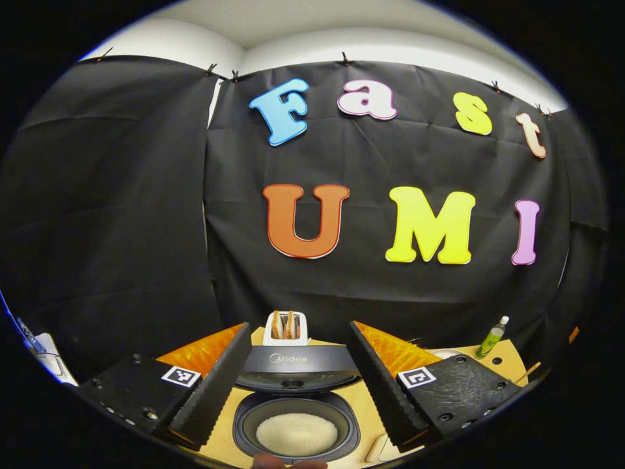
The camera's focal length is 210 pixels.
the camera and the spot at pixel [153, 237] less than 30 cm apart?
No
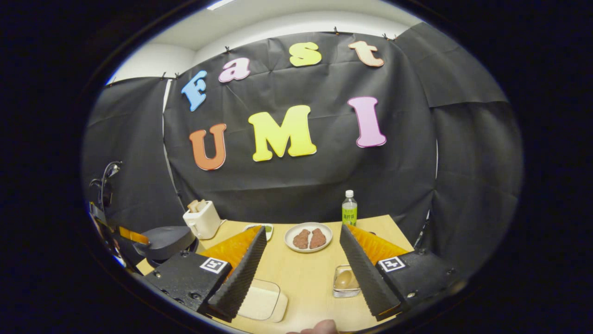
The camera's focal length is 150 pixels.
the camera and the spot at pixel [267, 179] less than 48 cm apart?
No
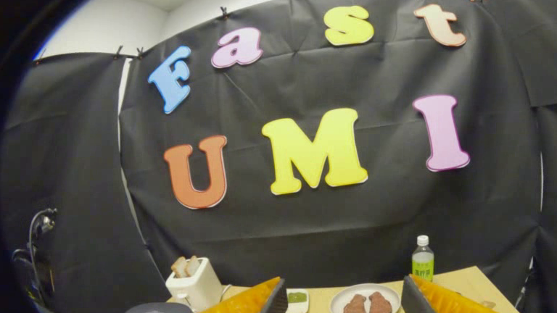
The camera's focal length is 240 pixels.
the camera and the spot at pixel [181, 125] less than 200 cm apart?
Yes
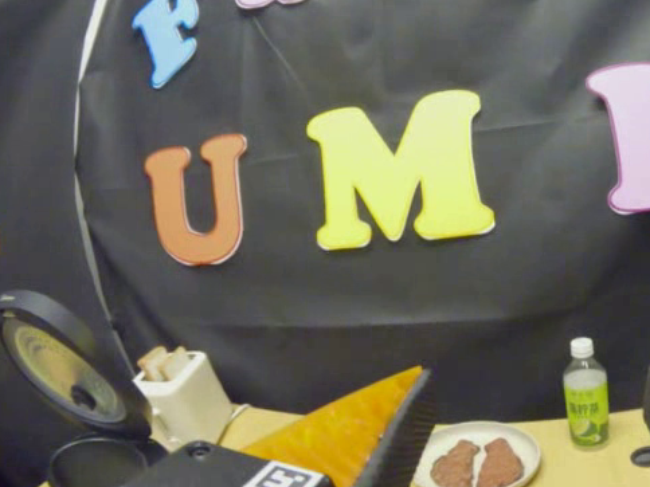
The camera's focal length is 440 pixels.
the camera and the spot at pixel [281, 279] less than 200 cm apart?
Yes
